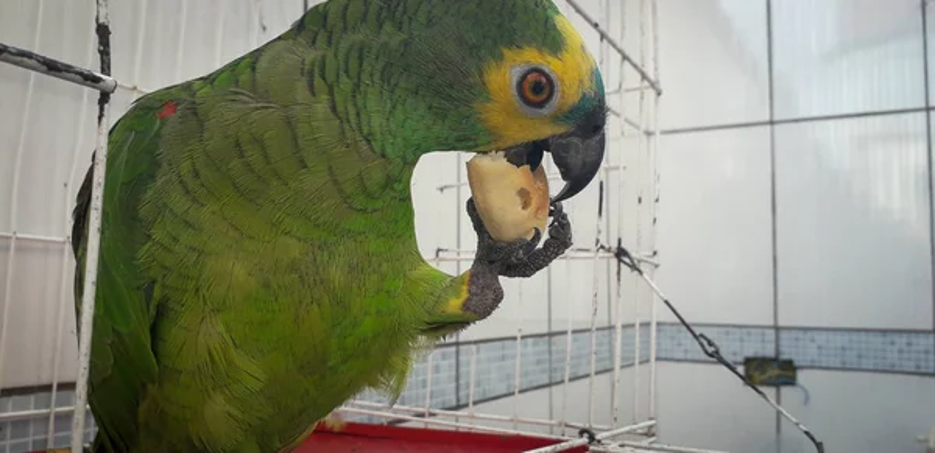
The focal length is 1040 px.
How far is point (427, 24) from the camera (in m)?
0.310
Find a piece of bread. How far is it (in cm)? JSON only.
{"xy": [508, 196], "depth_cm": 32.4}
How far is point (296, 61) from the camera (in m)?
0.309
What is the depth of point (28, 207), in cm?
36.1
